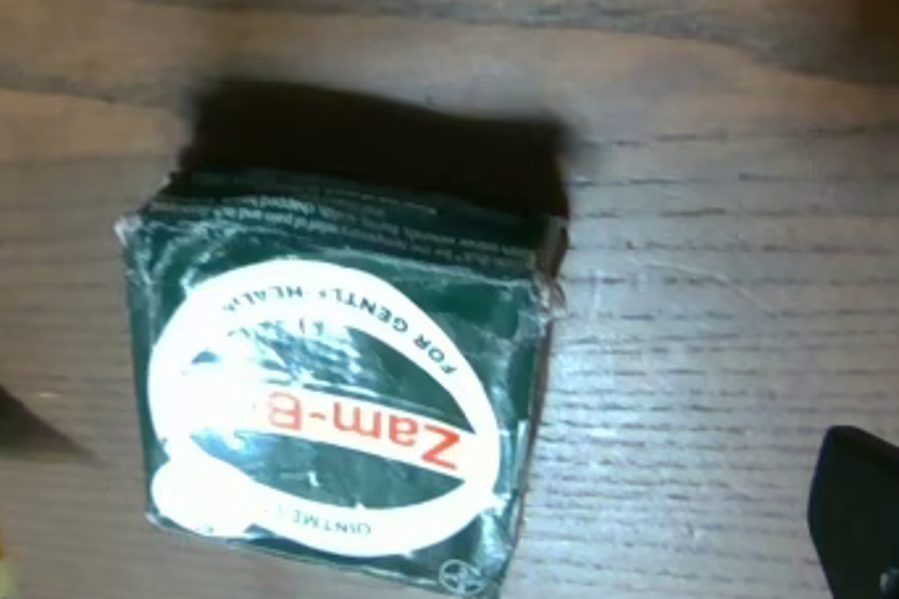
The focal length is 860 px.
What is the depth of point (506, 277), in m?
0.110
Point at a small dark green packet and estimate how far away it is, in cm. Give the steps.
Pixel: (340, 298)
Endpoints: (134, 346), (537, 411)
Apparent span = √((537 - 134)² + (411 - 346)²) = 408 px
Actual span ≈ 6.0 cm
Distance = focal length · actual span / apparent span = 860 · 6.0 / 408 = 12.6 cm
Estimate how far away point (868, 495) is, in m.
0.080
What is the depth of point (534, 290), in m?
0.109
